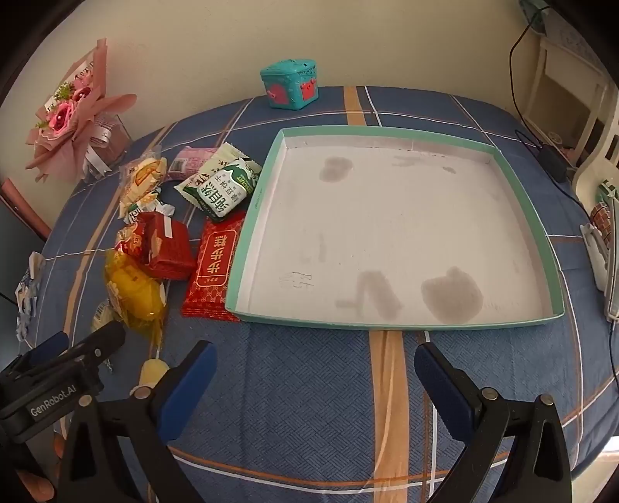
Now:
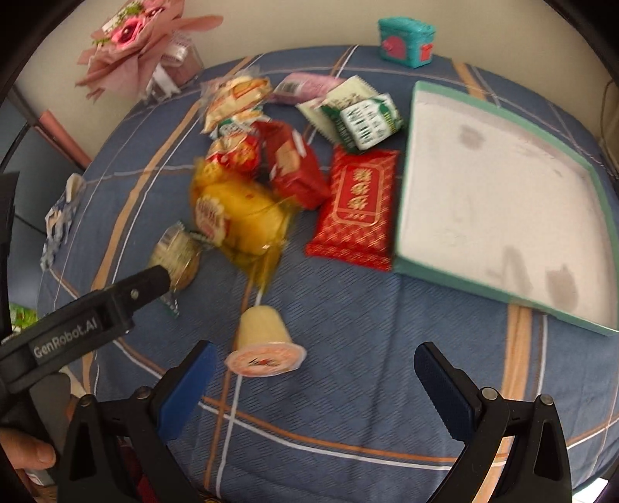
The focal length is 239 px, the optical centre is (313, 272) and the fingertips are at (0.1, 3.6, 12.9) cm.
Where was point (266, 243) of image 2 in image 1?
[150, 311]
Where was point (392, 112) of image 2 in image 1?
[246, 173]
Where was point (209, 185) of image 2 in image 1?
[114, 271]
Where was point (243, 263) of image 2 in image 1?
[142, 327]
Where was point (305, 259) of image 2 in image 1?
[183, 320]
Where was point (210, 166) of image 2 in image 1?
[117, 254]
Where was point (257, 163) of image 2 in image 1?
[142, 248]
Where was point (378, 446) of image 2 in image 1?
[256, 468]
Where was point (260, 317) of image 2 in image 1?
[151, 369]
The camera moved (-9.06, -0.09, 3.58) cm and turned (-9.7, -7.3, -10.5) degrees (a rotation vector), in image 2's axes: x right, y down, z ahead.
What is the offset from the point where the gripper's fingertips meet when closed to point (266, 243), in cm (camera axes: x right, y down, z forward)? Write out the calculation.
Match in image 1: (150, 311)
Lens distortion: too large to triangulate
Estimated depth ~ 14.9 cm
Right of the camera = (x - centre x) * depth / focal length = (266 - 313) * 14.9 / 239 = -2.9 cm
Down from the camera = (y - centre y) * depth / focal length = (243 - 272) * 14.9 / 239 = -1.8 cm
From the fingertips = (right, down, depth) - fingertips = (-2.9, -1.8, 14.9) - (0.1, 3.6, 12.9) = (-3.0, -5.4, 2.0) cm
Between the fingers? no
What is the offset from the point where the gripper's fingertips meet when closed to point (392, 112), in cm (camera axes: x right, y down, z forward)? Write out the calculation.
Match in image 1: (246, 173)
Lens distortion: too large to triangulate
Estimated depth ~ 17.4 cm
Right of the camera ~ 7.3 cm
Down from the camera ~ -14.7 cm
From the fingertips = (right, down, depth) - fingertips = (7.3, -14.7, 17.4) - (0.1, 3.6, 12.9) = (7.2, -18.3, 4.5) cm
Between the fingers? no
